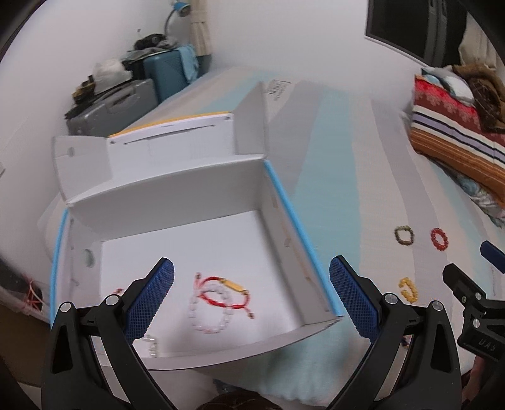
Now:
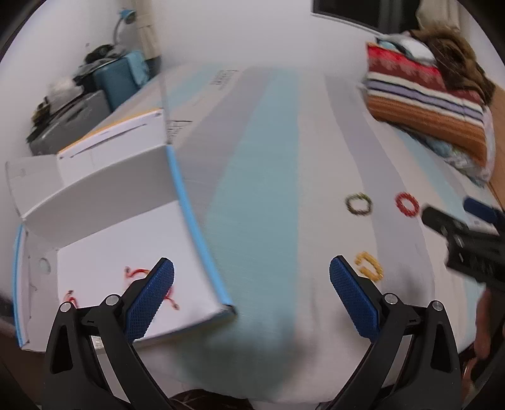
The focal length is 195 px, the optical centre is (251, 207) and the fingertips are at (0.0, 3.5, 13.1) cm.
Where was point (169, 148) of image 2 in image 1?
[268, 163]
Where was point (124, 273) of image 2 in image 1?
[194, 279]
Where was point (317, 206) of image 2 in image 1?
[374, 234]
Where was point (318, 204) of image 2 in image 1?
[375, 231]
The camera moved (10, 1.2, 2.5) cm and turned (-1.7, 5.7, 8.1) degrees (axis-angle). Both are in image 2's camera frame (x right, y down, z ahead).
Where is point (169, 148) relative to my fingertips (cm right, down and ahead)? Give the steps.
In image 1: (268, 163)
Lens distortion: too large to triangulate
Depth by eye: about 24.3 cm
Right of the camera: about -11.3 cm
Down from the camera: about -8.1 cm
Offset = (right, down, depth) - fingertips = (-11.3, -8.1, 24.3) - (0.0, 3.5, 13.1) = (-11.3, -11.6, 11.2) cm
Would the fingertips close on that exact spot? no
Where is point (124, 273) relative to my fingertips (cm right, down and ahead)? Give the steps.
In image 1: (194, 279)
Lens distortion: too large to triangulate
Depth by eye: about 24.7 cm
Right of the camera: about -20.1 cm
Down from the camera: about 10.5 cm
Offset = (right, down, depth) - fingertips = (-20.1, 10.5, 24.7) - (0.0, 3.5, 13.1) = (-20.1, 7.0, 11.6) cm
Would the fingertips close on that exact spot? no
